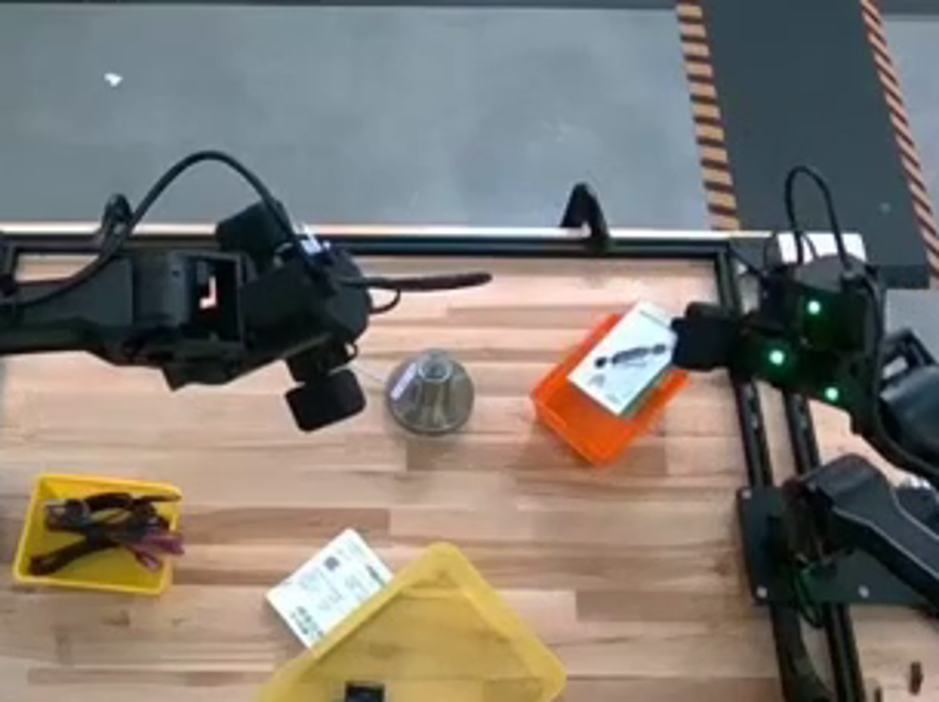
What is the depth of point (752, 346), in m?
0.899
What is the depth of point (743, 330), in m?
0.912
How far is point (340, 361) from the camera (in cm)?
81.5
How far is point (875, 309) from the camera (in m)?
0.785
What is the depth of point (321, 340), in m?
0.671
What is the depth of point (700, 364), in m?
0.886
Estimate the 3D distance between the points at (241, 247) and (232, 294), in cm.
13.4
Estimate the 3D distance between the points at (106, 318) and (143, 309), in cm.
2.5
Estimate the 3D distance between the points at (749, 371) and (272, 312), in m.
0.489
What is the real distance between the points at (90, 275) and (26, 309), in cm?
4.7
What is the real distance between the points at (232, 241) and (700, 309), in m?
0.418
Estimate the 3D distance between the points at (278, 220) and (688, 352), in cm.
38.7
